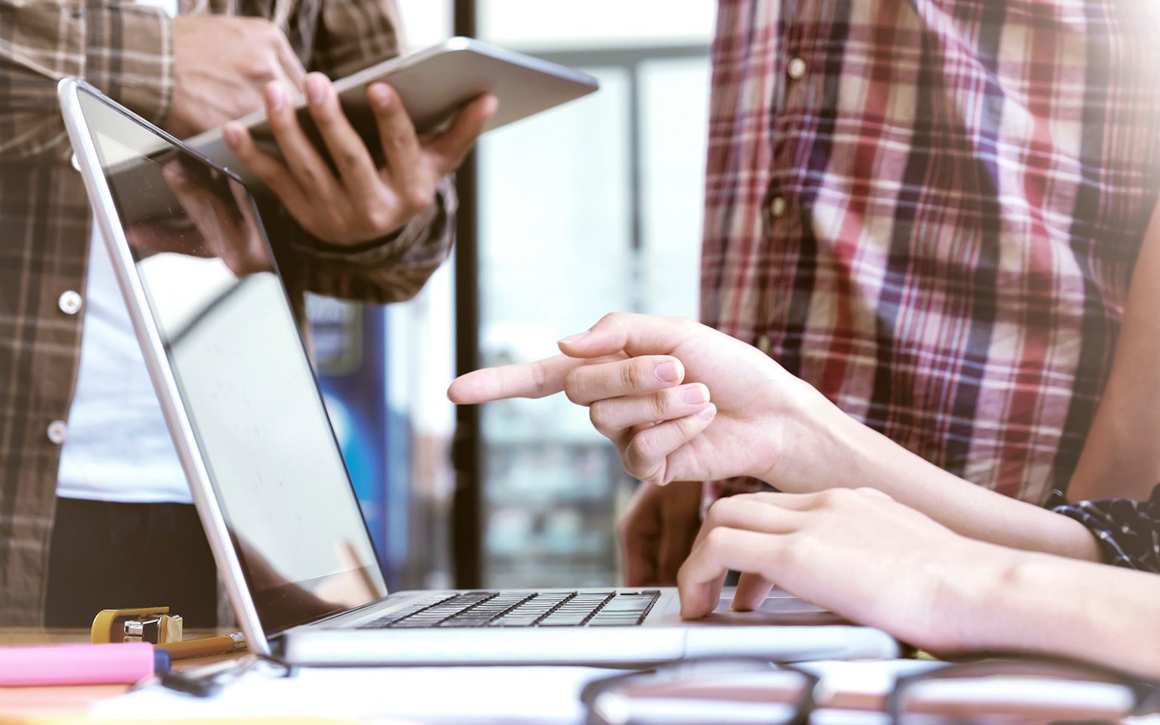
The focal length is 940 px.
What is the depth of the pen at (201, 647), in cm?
51.9
